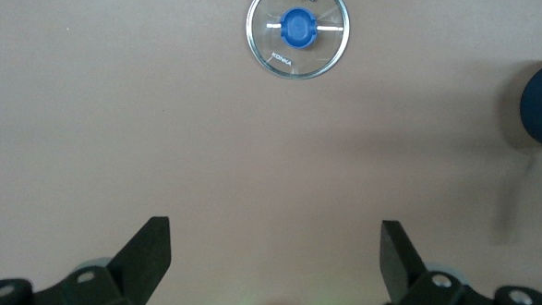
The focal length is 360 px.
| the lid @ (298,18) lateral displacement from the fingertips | Right: 1 cm. |
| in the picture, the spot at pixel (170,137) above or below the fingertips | Above. |
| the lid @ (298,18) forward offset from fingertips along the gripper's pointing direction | 41 cm. |
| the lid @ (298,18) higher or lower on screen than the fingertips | Higher. |
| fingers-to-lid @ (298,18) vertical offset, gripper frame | Up: 16 cm. |
